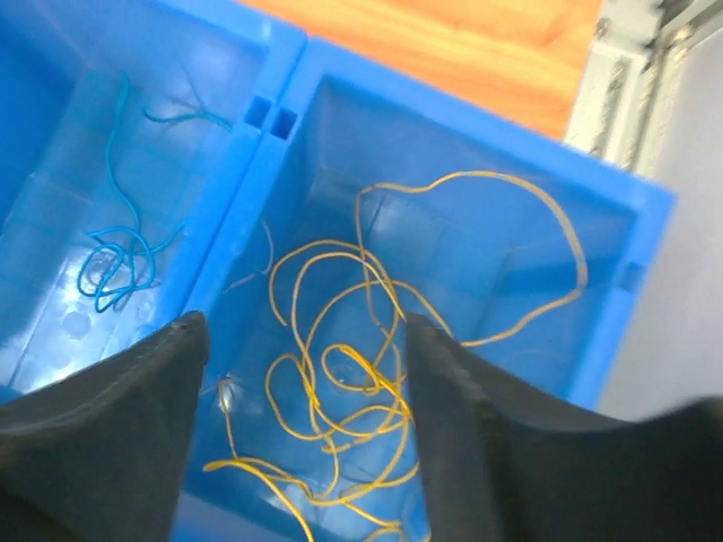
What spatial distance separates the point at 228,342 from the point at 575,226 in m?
0.168

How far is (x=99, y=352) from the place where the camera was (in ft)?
0.873

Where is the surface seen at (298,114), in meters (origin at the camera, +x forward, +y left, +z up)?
(0.178, 0.023, 0.058)

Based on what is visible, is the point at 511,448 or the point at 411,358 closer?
the point at 511,448

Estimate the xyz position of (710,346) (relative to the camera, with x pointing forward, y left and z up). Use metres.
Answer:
(0.263, -0.178, -0.039)

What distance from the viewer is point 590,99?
334 millimetres

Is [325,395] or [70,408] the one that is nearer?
[70,408]

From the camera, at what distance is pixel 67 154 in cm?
27.1

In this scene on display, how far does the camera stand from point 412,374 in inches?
5.15

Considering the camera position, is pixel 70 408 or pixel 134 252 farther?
pixel 134 252

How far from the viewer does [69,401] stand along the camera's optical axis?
0.255 ft

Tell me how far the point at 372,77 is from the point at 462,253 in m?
0.140

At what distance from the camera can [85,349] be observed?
0.265 metres

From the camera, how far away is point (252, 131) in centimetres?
17.6

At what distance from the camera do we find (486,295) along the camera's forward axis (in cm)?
29.5

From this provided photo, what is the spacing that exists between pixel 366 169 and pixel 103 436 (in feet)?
0.676

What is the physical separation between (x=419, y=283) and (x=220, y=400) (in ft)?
0.438
